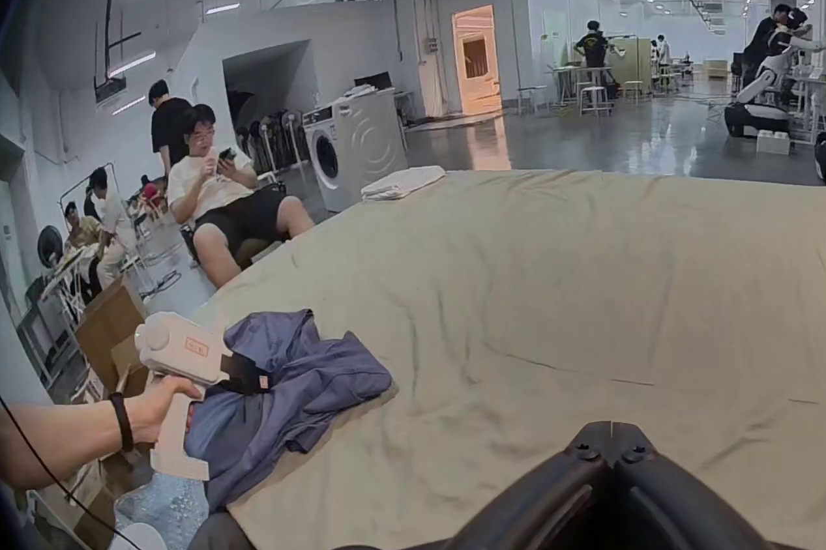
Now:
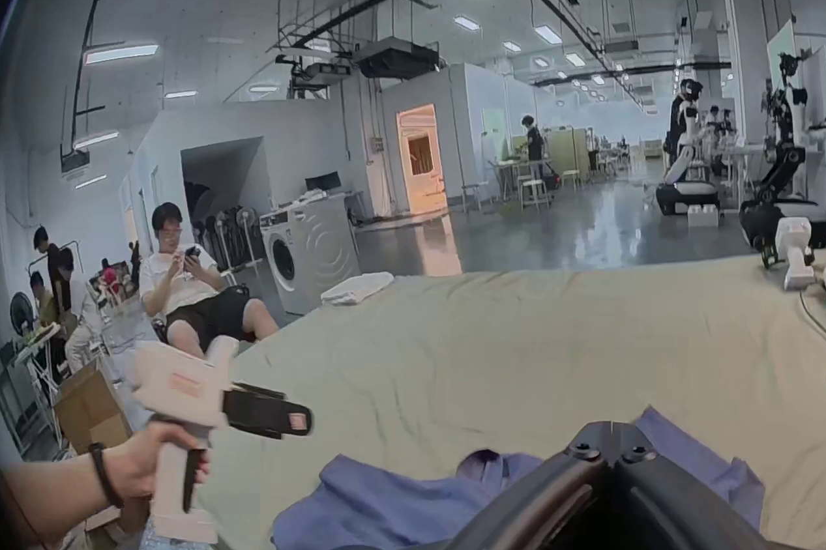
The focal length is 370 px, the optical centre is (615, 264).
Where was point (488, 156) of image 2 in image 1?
[547, 60]
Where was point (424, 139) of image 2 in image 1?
[479, 42]
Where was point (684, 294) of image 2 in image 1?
[787, 218]
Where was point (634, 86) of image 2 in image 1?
[703, 3]
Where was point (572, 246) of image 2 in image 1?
[627, 156]
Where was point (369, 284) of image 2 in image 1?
[416, 177]
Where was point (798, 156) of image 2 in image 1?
out of view
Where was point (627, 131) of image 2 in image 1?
[692, 48]
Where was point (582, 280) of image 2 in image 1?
[664, 187]
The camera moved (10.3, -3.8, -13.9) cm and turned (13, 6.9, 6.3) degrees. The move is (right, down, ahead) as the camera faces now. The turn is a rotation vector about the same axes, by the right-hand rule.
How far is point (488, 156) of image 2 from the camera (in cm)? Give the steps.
In image 1: (547, 60)
Lens distortion: too large to triangulate
Estimated depth ≈ 697.2 cm
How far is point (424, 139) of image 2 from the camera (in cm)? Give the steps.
In image 1: (479, 42)
Lens distortion: too large to triangulate
Estimated depth ≈ 685.7 cm
